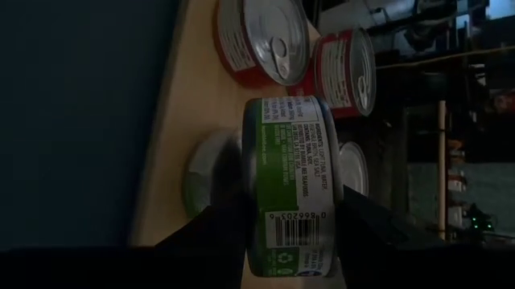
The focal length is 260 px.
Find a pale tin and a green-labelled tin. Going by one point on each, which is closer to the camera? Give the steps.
Pale tin: pixel (208, 172), depth ≈ 15.9 cm
Green-labelled tin: pixel (290, 185), depth ≈ 8.3 cm
Depths: 8.3 < 15.9
Answer: green-labelled tin
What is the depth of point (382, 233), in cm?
6.2
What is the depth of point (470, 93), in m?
2.071
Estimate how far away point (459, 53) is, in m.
2.001
